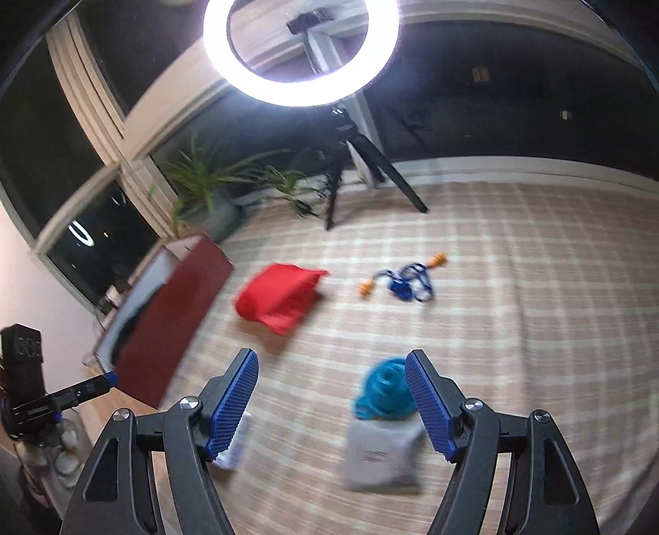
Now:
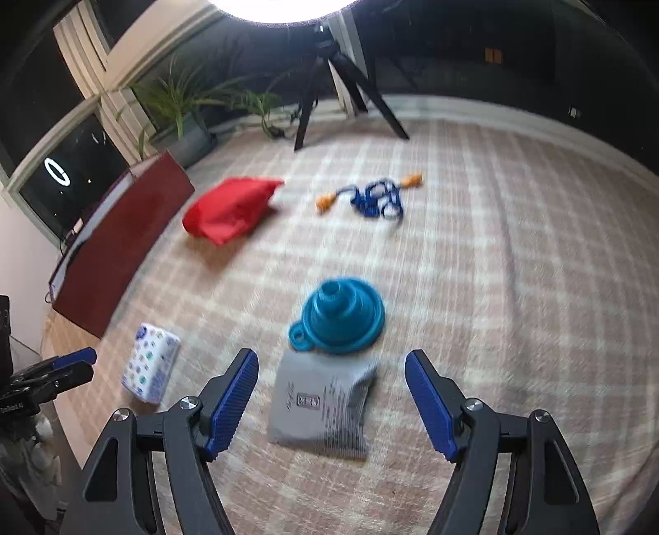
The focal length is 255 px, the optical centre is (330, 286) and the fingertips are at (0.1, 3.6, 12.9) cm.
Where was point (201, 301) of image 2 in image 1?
[267, 381]
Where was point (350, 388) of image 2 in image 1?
[406, 443]
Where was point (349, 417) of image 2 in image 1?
[408, 464]
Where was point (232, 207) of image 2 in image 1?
[284, 297]
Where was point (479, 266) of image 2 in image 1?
[497, 333]
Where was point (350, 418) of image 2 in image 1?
[409, 464]
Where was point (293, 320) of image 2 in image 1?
[354, 396]
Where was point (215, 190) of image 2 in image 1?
[262, 275]
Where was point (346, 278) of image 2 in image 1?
[394, 357]
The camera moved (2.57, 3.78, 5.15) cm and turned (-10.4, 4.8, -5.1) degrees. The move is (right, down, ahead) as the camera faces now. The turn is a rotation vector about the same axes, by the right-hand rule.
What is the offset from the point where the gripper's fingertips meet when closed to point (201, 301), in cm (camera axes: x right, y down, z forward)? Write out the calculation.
Match in image 1: (267, 381)
Lens distortion: too large to triangulate
Depth ≈ 24.3 cm
Right of the camera ≈ -13.5 cm
Down from the camera ≈ 1.6 cm
Offset = (right, down, depth) − fingertips = (-13.5, 1.6, 24.3) − (0.1, 3.6, 12.9) = (-13.6, -2.0, 11.4) cm
Between the fingers? no
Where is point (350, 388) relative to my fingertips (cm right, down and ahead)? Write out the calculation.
Match in image 1: (406, 443)
Lens distortion: too large to triangulate
Depth ≈ 15.3 cm
Right of the camera ≈ 1.2 cm
Down from the camera ≈ 6.5 cm
Offset = (right, down, depth) − fingertips = (1.2, 6.5, 15.3) − (0.1, 3.6, 12.9) = (1.1, 2.9, 2.4) cm
Between the fingers? no
